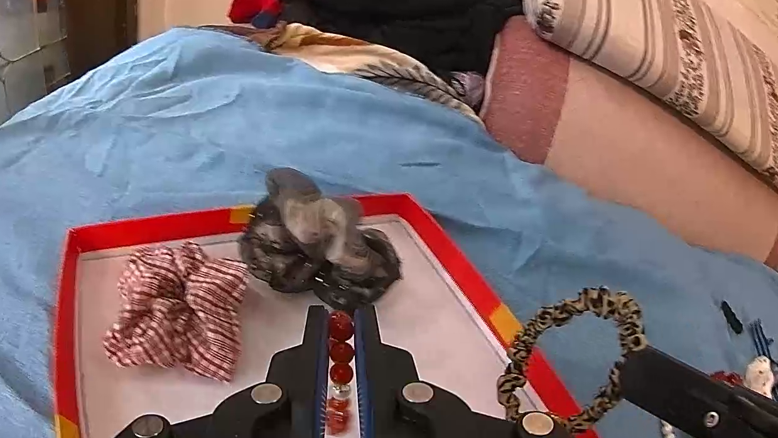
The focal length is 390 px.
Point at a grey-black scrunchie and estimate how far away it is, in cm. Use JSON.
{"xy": [321, 246], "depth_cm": 19.6}
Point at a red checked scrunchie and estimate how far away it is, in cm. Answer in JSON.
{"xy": [176, 306], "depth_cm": 18.1}
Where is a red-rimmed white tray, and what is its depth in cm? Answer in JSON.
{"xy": [471, 281], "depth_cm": 26.2}
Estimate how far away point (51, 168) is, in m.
0.28
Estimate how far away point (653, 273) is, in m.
0.35
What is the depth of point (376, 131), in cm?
43.1
